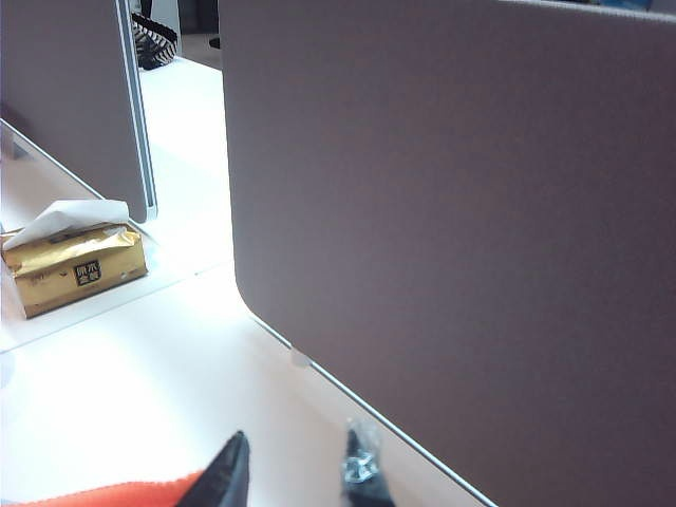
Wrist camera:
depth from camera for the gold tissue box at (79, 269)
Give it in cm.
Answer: Depth: 53.0cm.
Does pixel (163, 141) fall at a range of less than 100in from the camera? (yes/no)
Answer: yes
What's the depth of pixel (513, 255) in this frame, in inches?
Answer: It's roughly 10.6in from the lens.
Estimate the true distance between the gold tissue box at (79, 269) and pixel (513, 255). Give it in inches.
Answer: It comes to 18.3in.
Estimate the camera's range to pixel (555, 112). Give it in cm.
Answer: 22.9cm from the camera.
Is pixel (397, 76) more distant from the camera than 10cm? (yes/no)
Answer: yes
